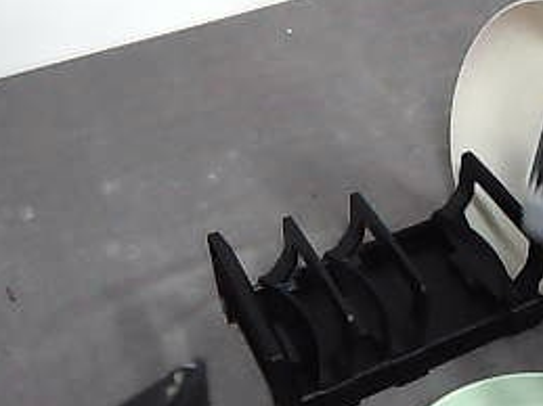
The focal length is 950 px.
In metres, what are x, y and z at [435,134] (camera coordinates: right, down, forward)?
(0.140, -0.059, 0.806)

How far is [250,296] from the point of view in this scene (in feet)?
2.002

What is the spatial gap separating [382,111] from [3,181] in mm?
321

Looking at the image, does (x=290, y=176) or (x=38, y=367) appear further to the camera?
(x=290, y=176)

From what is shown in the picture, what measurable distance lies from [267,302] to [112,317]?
0.114 metres

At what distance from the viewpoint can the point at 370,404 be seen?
24.35 inches

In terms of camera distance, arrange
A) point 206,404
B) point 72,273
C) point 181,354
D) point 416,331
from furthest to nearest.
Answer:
1. point 72,273
2. point 181,354
3. point 416,331
4. point 206,404

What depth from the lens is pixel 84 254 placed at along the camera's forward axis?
2.455 ft

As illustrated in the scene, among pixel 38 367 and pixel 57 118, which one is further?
pixel 57 118

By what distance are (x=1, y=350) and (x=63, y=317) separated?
1.80 inches

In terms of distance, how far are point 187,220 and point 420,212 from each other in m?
0.183

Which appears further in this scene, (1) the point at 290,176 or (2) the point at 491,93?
(1) the point at 290,176

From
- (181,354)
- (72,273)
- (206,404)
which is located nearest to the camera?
(206,404)

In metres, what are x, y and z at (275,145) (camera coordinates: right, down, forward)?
(0.004, -0.049, 0.820)

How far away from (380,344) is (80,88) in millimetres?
423

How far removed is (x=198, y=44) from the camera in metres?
0.945

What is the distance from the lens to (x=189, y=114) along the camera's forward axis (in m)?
0.863

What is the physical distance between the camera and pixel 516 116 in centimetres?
66.3

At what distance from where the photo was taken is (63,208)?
789 millimetres

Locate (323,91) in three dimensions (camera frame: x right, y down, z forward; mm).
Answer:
(48, -102, 868)

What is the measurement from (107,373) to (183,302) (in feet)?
0.242

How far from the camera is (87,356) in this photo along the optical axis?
0.675m

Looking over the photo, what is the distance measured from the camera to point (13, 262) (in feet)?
2.456
